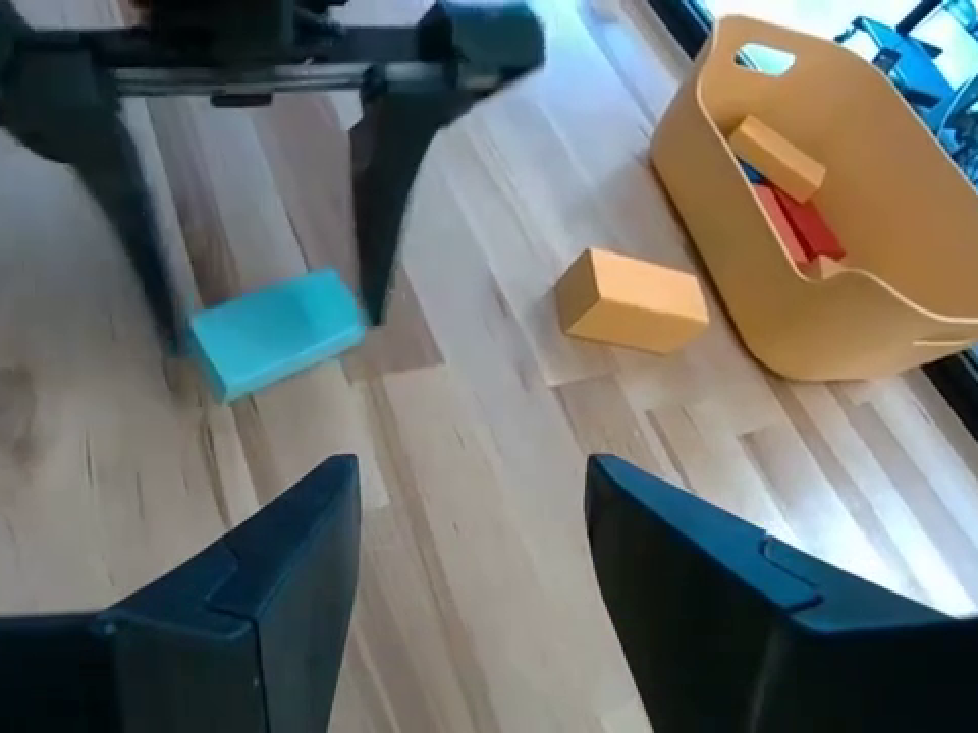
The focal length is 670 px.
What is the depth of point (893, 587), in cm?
29.9
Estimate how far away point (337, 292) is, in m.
0.25
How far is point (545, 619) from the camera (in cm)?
22.9
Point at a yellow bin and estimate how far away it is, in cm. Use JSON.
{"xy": [813, 288], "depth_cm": 29.8}
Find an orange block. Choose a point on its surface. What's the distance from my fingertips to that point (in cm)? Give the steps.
Where the fingertips would meet: at (482, 482), depth ~ 10.9 cm
Orange block: at (630, 298), depth ~ 28.7 cm
Forward = object depth - fingertip depth = 28.7 - 10.9 = 17.8 cm
Right of the fingertips ~ 8.1 cm
Down from the fingertips ~ -4.9 cm
Distance = sqrt(forward**2 + right**2 + down**2) = sqrt(17.8**2 + 8.1**2 + (-4.9)**2) = 20.2 cm
